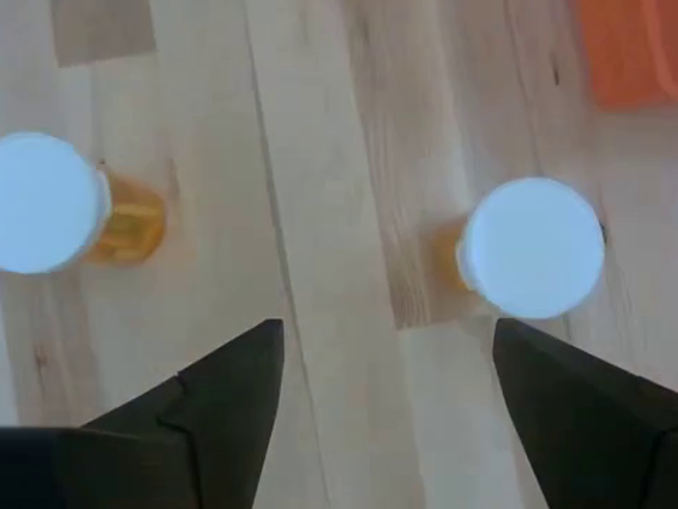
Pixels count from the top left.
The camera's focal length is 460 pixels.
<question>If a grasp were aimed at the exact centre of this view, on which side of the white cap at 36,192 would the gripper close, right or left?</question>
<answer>right</answer>
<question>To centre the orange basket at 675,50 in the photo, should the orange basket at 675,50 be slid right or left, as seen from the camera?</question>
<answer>left</answer>
